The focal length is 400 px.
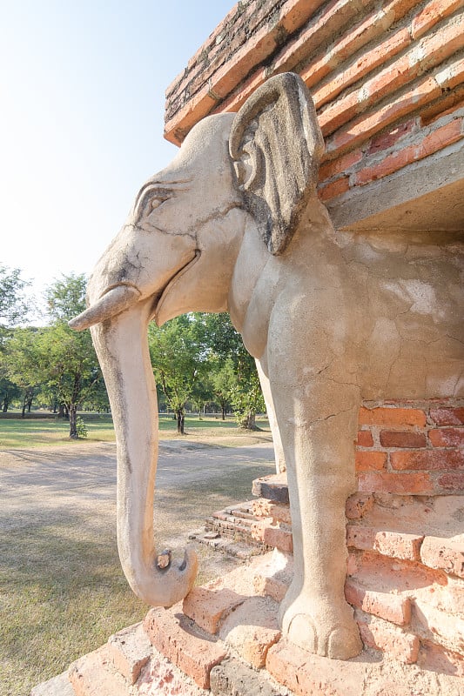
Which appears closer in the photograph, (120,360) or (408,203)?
(408,203)

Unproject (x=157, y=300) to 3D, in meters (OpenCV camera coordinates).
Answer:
(-0.33, -0.21, 1.75)

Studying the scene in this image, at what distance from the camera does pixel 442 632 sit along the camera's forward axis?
1225 mm

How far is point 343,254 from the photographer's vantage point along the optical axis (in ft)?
5.16

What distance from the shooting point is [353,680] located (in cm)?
122

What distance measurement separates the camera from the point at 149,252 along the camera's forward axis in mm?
1645

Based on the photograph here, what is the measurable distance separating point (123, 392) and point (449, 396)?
1.29 metres

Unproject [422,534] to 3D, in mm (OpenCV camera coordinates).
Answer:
(654, 640, 1374)

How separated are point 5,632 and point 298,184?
136 inches

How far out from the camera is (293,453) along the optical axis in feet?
4.89

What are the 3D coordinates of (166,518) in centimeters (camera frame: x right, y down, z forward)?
(-92, 239, 564)

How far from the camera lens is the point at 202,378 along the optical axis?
71.8 feet

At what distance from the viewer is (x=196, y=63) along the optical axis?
2.19 meters

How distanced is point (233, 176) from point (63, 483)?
8.39 meters

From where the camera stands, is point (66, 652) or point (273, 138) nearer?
point (273, 138)

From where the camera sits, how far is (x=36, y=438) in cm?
1808

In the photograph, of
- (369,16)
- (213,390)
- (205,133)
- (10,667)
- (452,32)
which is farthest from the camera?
(213,390)

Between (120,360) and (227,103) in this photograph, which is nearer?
(120,360)

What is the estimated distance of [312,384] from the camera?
1.45 metres

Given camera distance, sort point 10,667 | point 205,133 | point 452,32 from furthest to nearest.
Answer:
point 10,667, point 205,133, point 452,32

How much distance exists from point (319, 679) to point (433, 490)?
0.74m

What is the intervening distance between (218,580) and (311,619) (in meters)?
0.73

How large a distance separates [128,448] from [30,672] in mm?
1863
